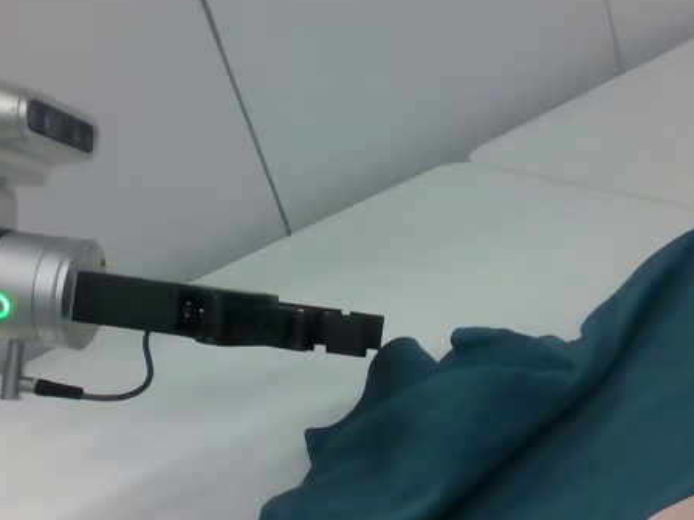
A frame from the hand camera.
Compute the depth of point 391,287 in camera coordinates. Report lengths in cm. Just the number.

67.6

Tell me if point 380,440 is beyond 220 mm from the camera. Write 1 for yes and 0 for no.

1

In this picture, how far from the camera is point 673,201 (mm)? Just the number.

644

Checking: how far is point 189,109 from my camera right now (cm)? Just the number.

83.7

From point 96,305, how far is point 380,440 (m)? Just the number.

0.147

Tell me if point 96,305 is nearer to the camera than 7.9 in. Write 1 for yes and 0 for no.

0

